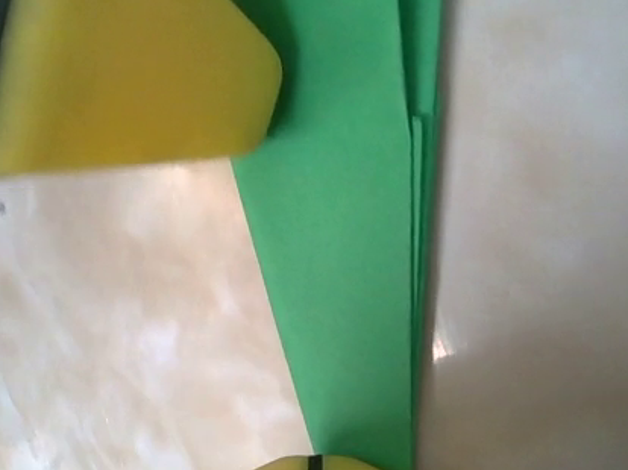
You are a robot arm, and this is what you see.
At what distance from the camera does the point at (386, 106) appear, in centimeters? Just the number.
7.9
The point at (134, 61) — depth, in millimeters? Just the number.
66
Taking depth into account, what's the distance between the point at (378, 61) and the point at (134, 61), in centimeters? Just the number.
3.1
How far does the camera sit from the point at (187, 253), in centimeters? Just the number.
11.1
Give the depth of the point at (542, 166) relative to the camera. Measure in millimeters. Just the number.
70
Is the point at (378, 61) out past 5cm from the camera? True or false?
True.
